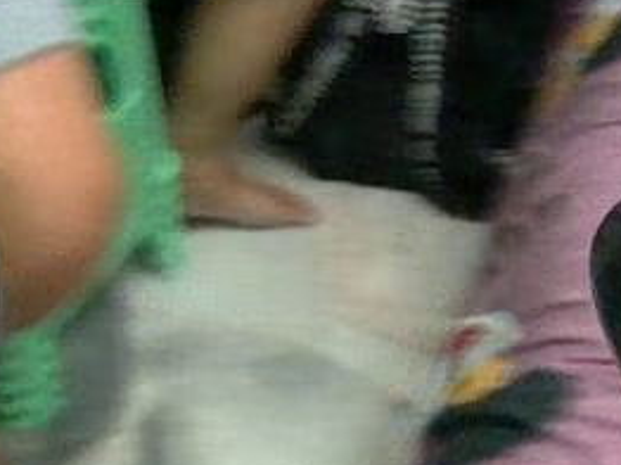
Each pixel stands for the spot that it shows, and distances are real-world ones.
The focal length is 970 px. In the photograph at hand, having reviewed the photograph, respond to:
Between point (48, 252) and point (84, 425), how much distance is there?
43.5cm

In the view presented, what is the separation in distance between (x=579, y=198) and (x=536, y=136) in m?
0.177

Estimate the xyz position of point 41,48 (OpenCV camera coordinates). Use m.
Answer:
(-0.175, -0.119, 0.610)

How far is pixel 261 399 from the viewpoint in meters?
1.038

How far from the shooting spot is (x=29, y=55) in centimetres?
60.4

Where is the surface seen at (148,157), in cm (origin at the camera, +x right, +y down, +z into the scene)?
(-17.3, -7.9, 101.1)

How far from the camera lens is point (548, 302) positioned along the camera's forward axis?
24.01 inches

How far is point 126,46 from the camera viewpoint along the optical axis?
924mm

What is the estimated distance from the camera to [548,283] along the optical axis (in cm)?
62.6

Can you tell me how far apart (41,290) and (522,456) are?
32.0 cm

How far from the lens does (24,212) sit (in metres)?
0.596

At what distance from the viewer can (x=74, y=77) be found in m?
0.627

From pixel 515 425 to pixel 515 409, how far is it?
1.2 cm

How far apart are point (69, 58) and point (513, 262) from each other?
0.340 m

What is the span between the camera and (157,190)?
104.8 centimetres

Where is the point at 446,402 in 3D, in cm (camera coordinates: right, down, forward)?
(8.3, 10.4, 60.6)

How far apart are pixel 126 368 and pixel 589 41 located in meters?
0.586

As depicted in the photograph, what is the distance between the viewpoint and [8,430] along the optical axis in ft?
3.199
